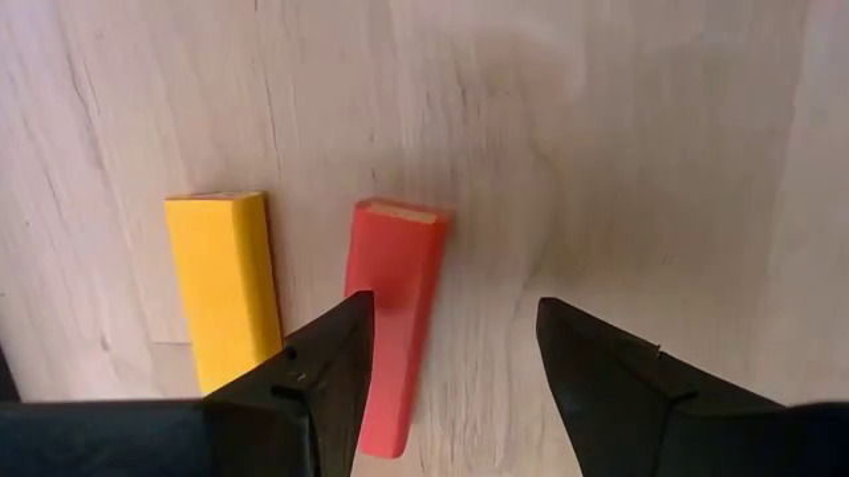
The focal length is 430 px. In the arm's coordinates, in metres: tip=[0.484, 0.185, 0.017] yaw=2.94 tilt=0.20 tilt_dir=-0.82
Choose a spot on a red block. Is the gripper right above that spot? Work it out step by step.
Red block: pixel (393, 318)
Where the gripper would land: (472, 294)
Offset right in the image ≈ -0.021 m
Offset up in the image ≈ -0.003 m
Image right, in the arm's axes = (cos(yaw), sin(yaw)) = (cos(2.94), sin(2.94)) = (-0.980, 0.200)
Image up, in the arm's axes = (-sin(yaw), cos(yaw)) = (-0.200, -0.980)
Move = offset right × image right + offset up × image up = -0.021 × (-0.980, 0.200) + (-0.003) × (-0.200, -0.980) = (0.021, -0.001) m
Target = tip + move = (0.484, 0.185) + (0.021, -0.001) = (0.505, 0.184) m
Distance to move = √(0.021² + (-0.001)²) = 0.021 m
Lined up (within 0.02 m)? 0.021 ≥ 0.02, so no
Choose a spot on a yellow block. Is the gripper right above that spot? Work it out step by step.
Yellow block: pixel (234, 286)
Where the gripper would land: (472, 294)
Offset right in the image ≈ -0.065 m
Offset up in the image ≈ 0.005 m
Image right, in the arm's axes = (cos(yaw), sin(yaw)) = (cos(2.94), sin(2.94)) = (-0.980, 0.200)
Image up, in the arm's axes = (-sin(yaw), cos(yaw)) = (-0.200, -0.980)
Move = offset right × image right + offset up × image up = -0.065 × (-0.980, 0.200) + 0.005 × (-0.200, -0.980) = (0.063, -0.018) m
Target = tip + move = (0.484, 0.185) + (0.063, -0.018) = (0.547, 0.167) m
Distance to move = √(0.063² + (-0.018)²) = 0.066 m
Lined up (within 0.02 m)? 0.066 ≥ 0.02, so no
